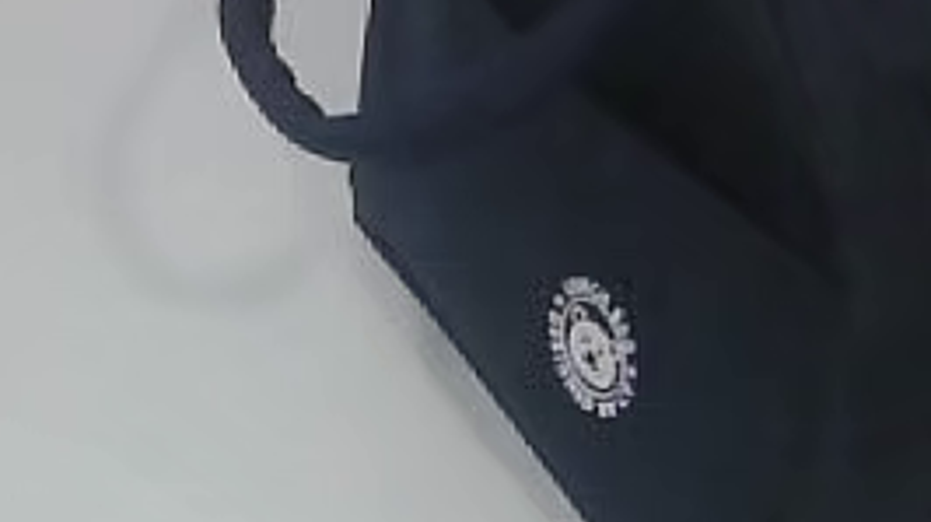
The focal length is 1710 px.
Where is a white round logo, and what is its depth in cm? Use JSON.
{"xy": [589, 338], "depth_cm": 35.1}
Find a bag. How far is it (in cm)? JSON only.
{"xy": [792, 47], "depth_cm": 26.9}
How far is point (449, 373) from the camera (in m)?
0.430
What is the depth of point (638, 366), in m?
0.341
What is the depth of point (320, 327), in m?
0.437
